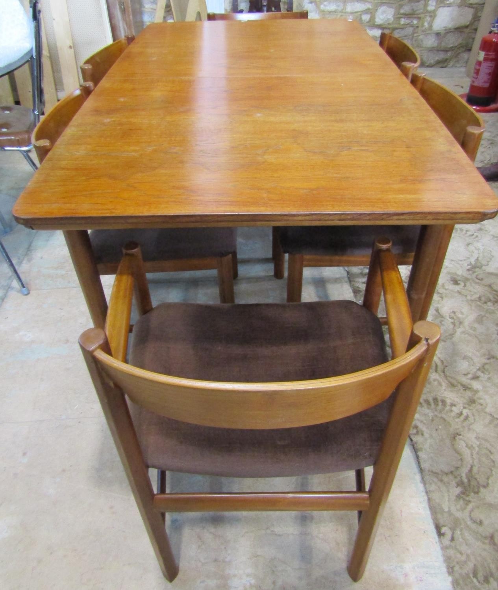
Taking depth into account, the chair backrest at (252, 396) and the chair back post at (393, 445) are 36.9 cm apart.
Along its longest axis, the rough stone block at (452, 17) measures 27.3 cm.
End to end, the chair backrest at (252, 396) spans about 49.4 cm.
